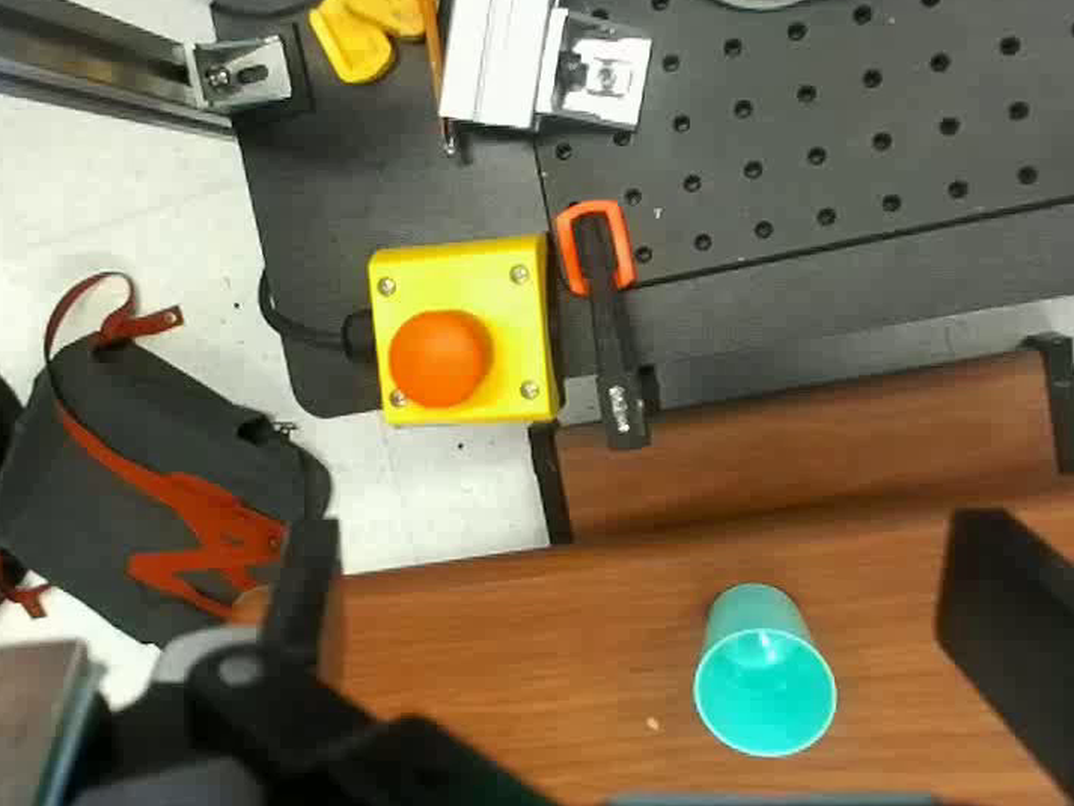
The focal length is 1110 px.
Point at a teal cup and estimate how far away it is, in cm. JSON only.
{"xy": [765, 683], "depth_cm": 41.0}
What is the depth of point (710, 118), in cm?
46.3
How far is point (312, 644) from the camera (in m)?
0.123
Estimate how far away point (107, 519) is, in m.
1.243
